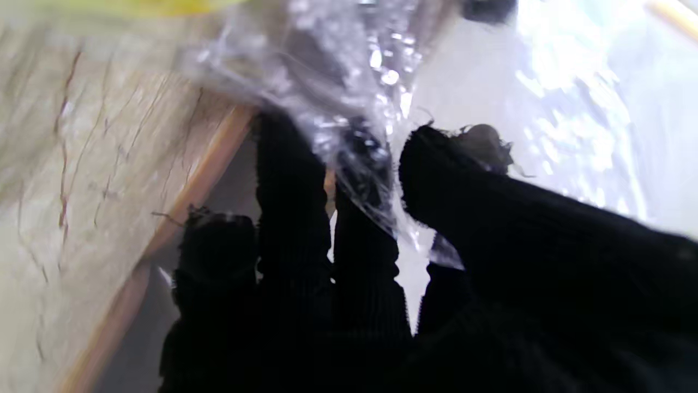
From where this photo was taken, how far away is point (602,164)? Give it in centimeters. A rough figure will do. Answer in a sentence.
I'd estimate 65 centimetres.
depth check: point (645,106) vs point (98,252), which is farther
Tell me briefly.
Point (645,106).
How much further away from here is point (678,165) than point (205,190)? Give it in centimeters. A rough figure will do. Tell me briefly.
Roughly 21 centimetres.
Point (115,374) vs point (488,89): is the first one nearer the camera? True or false?
True.
Using depth, how far is point (488,89) from point (115,374)? Give it in centimeters. A rough figure will do. Tell me briefly.
Estimated: 81 centimetres.
Work out how far point (602,164) is from point (205,190). Give it in centimeters. A rough figure will do. Tell me briefly.
81 centimetres
